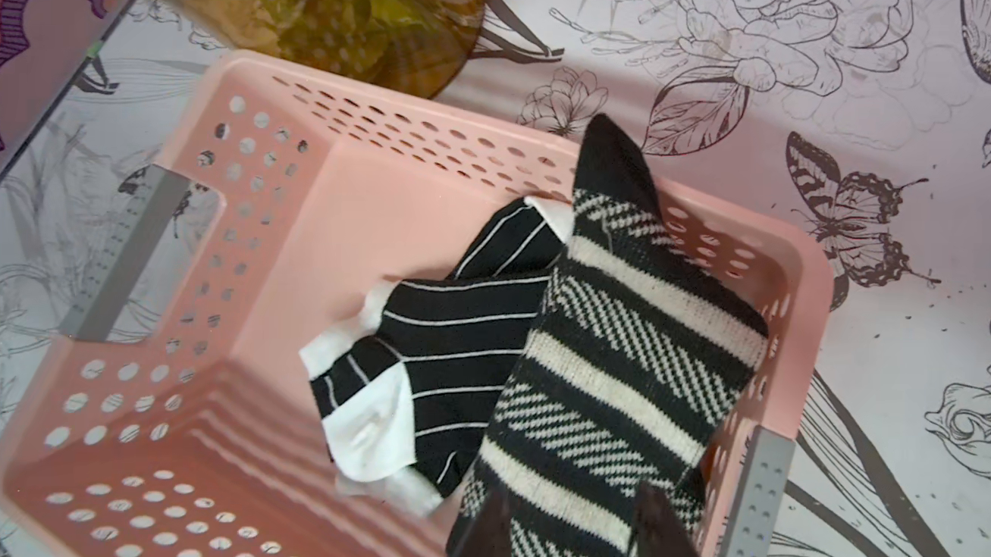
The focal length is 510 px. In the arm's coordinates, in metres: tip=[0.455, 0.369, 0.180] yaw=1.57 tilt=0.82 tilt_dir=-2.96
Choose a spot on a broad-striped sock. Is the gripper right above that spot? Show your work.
Broad-striped sock: at (612, 366)
Where the gripper would land: (627, 467)
Gap right in the image: about -0.004 m
Gap up in the image: about 0.035 m
Image right, in the arm's axes = (cos(yaw), sin(yaw)) = (cos(1.57), sin(1.57)) = (0.001, 1.000)
Image up, in the arm's axes = (-sin(yaw), cos(yaw)) = (-1.000, 0.001)
Move = gap right * image right + gap up * image up = -0.004 * (0.001, 1.000) + 0.035 * (-1.000, 0.001) = (-0.035, -0.004) m
New position = tip + move = (0.455, 0.369) + (-0.035, -0.004) = (0.420, 0.365) m
Length of the move = sqrt((-0.035)^2 + (-0.004)^2) = 0.035 m
Lined up (within 0.02 m)? 0.035 >= 0.02, so no
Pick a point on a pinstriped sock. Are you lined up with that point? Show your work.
Pinstriped sock: at (440, 349)
Where the gripper would land: (627, 467)
Gap right in the image: about -0.095 m
Gap up in the image: about 0.047 m
Image right, in the arm's axes = (cos(yaw), sin(yaw)) = (cos(1.57), sin(1.57)) = (0.001, 1.000)
Image up, in the arm's axes = (-sin(yaw), cos(yaw)) = (-1.000, 0.001)
Move = gap right * image right + gap up * image up = -0.095 * (0.001, 1.000) + 0.047 * (-1.000, 0.001) = (-0.047, -0.095) m
New position = tip + move = (0.455, 0.369) + (-0.047, -0.095) = (0.408, 0.274) m
Length of the move = sqrt((-0.047)^2 + (-0.095)^2) = 0.106 m
Lined up (within 0.02 m)? 0.106 >= 0.02, so no
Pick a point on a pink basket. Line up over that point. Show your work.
Pink basket: at (235, 286)
Where the gripper would land: (627, 467)
Gap right in the image: about -0.220 m
Gap up in the image: about 0.081 m
Image right, in the arm's axes = (cos(yaw), sin(yaw)) = (cos(1.57), sin(1.57)) = (0.001, 1.000)
Image up, in the arm's axes = (-sin(yaw), cos(yaw)) = (-1.000, 0.001)
Move = gap right * image right + gap up * image up = -0.220 * (0.001, 1.000) + 0.081 * (-1.000, 0.001) = (-0.081, -0.220) m
New position = tip + move = (0.455, 0.369) + (-0.081, -0.220) = (0.374, 0.149) m
Length of the move = sqrt((-0.081)^2 + (-0.220)^2) = 0.234 m
Lined up before moving (within 0.02 m)? 0.234 >= 0.02, so no
